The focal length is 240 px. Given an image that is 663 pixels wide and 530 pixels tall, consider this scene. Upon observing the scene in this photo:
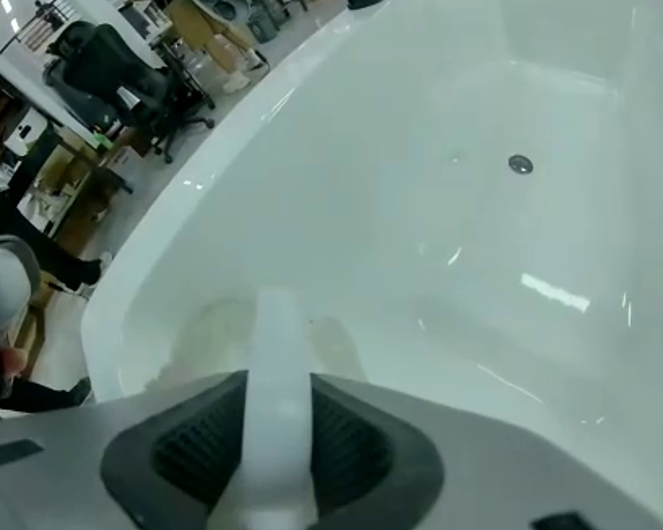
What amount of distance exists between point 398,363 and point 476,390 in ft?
0.492

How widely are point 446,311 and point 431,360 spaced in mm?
97

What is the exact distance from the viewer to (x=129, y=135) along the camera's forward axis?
157.2 centimetres

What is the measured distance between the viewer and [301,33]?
1.797 metres

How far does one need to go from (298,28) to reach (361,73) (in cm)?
277.5

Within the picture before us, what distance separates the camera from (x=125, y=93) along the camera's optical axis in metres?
0.978

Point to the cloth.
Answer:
(277,364)

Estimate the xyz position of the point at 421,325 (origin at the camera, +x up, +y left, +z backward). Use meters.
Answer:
(-0.112, -0.168, -0.452)

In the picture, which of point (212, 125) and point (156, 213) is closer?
point (156, 213)

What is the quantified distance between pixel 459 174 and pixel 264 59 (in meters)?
1.921

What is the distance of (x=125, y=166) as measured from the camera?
156.8cm

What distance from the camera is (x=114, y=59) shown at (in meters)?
0.780

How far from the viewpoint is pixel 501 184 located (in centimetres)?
56.2

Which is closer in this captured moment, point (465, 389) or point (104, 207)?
point (465, 389)

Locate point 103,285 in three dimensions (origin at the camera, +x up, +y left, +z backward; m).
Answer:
(-0.020, 0.195, -0.158)

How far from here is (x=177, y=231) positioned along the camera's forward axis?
0.160 metres

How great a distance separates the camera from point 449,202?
54.7 cm

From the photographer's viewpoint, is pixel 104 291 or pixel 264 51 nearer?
pixel 104 291
